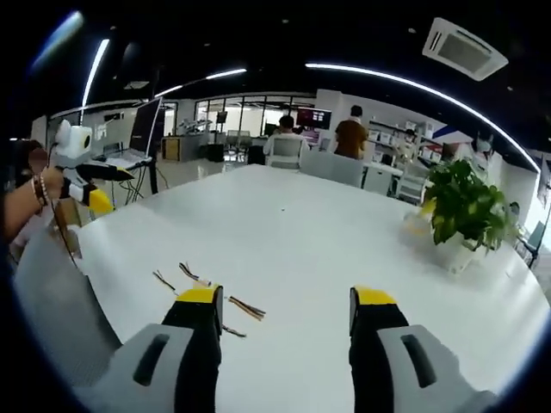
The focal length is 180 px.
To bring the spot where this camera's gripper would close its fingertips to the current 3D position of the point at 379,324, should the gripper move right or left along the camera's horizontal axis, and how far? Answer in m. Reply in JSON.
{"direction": "right", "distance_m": 0.032}

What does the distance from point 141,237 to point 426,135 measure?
21.438ft

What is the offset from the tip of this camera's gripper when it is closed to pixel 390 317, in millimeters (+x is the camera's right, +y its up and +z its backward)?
(40, 4, 64)

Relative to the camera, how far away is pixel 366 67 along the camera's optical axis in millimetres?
2819

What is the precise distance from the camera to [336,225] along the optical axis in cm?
57.9

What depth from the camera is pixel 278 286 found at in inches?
12.90

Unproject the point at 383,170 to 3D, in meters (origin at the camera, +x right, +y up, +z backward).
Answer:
(1.655, 0.629, -2.606)

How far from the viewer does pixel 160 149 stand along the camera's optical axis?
4523 millimetres

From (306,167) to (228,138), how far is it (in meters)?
4.713

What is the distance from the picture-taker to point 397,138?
4.411m

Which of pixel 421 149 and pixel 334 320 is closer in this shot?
pixel 334 320

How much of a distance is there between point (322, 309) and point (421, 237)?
558 millimetres

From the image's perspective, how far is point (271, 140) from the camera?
7.861 feet

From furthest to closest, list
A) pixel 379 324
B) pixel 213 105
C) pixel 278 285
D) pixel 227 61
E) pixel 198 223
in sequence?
1. pixel 213 105
2. pixel 227 61
3. pixel 198 223
4. pixel 278 285
5. pixel 379 324

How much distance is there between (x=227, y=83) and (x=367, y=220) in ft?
21.663

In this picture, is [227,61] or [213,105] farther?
[213,105]

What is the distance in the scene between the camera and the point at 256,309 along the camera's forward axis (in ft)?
0.892

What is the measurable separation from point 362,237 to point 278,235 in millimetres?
263

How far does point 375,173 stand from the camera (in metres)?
2.674

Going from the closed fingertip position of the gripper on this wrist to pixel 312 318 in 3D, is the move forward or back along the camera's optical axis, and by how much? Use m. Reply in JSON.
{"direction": "forward", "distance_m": 0.136}

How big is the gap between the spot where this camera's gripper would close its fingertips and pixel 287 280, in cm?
23.3

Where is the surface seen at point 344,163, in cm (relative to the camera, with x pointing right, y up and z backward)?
(45.6, 33.1, -124.8)

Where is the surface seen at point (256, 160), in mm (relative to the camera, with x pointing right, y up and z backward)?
(-633, 1187, -4297)

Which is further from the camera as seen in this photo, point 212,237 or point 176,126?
point 176,126

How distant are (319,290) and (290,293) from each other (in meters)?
0.059

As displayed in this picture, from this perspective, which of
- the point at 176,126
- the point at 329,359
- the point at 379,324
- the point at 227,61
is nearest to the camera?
the point at 379,324

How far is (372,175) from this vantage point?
2.708 metres
